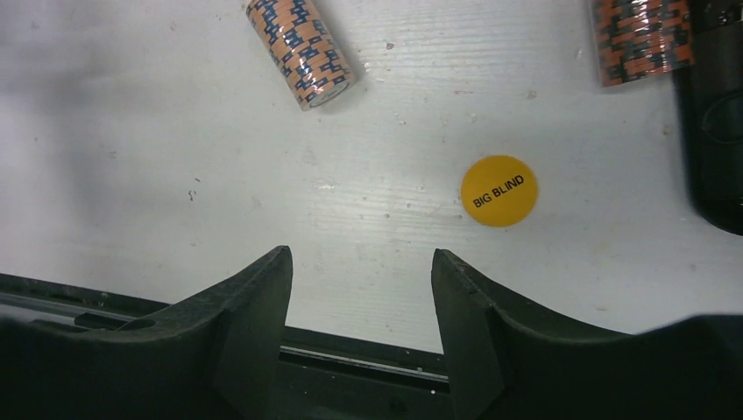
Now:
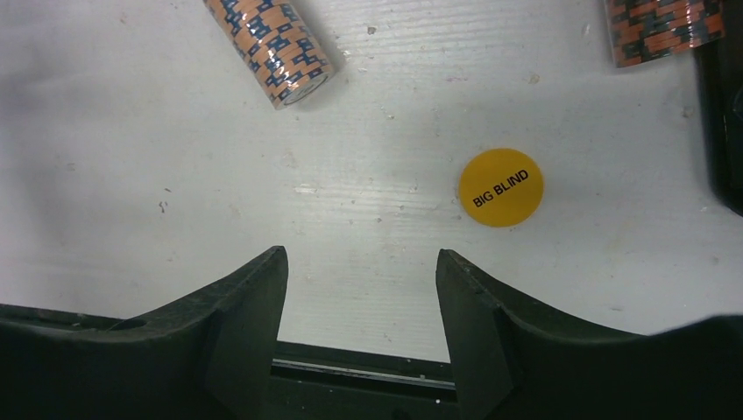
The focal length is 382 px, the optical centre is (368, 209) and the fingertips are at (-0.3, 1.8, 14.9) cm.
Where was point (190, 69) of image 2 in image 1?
[228, 72]
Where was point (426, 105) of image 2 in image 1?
[435, 114]
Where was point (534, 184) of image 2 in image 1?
[528, 188]
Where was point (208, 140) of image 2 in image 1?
[239, 136]
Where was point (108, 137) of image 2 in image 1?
[148, 130]
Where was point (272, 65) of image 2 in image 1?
[302, 71]
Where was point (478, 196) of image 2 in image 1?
[478, 197]
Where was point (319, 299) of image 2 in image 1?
[327, 288]
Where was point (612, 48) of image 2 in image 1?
[599, 70]
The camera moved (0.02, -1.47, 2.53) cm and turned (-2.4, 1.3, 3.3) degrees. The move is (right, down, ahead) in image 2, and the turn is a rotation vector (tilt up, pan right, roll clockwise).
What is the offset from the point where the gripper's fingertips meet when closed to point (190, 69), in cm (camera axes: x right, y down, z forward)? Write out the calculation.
Same point in image 1: (228, 72)
Lens distortion: small
Without the rotation = (228, 72) rotated by (2.4, -1.3, -3.3) degrees = (207, 61)
Shift in x = 207 - 190 = 17 px
Pixels from centre = 207 - 368 = -161 px
Depth = (focal length * move right - pixels from centre * move ahead) / shift = (382 * 0.02 - (-161) * 2.53) / 17 = (7.64 - (-407.33)) / 17 = 414.97 / 17 = 24.4 cm
Right of the camera ≈ -11.5 cm
Down from the camera ≈ -9.1 cm
Offset = (right, down, depth) - fingertips = (-11.5, -9.1, 24.4) - (-0.3, 1.8, 14.9) = (-11.2, -10.9, 9.5) cm
Is that point where the fingertips would close? no
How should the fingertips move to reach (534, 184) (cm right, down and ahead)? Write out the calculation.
Same point in image 1: (528, 188)
Lens distortion: small
Without the rotation = (528, 188) rotated by (2.4, -1.3, -3.3) degrees = (517, 163)
Shift in y = 163 - 184 = -21 px
Pixels from centre = 163 - 209 = -46 px
Depth = (focal length * move down - pixels from centre * move ahead) / shift = (382 * (-1.47) - (-46) * 2.53) / (-21) = (-561.54 - (-116.38)) / (-21) = -445.16 / (-21) = 21.2 cm
Right of the camera = (x - centre x) * depth / focal length = (534 - 368) * 21.2 / 382 = 9.2 cm
Down from the camera = (y - centre y) * depth / focal length = (184 - 209) * 21.2 / 382 = -1.4 cm
Offset = (right, down, depth) - fingertips = (9.2, -1.4, 21.2) - (-0.3, 1.8, 14.9) = (9.5, -3.2, 6.3) cm
Is that point where the fingertips would close? no
